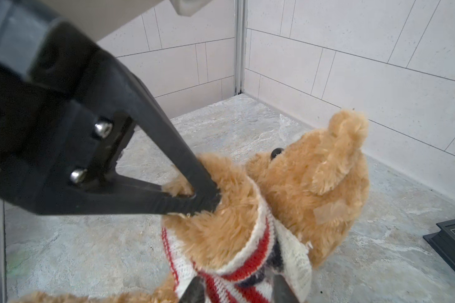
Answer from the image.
If the end effector travels 10cm straight along where it's pointed, does it stop short of the teddy bear seen at x=284, y=215? Return a boolean. Answer: False
Could you tell me how far to the left or right the teddy bear seen at x=284, y=215 is from the fingers? Answer: Right by 3.9cm
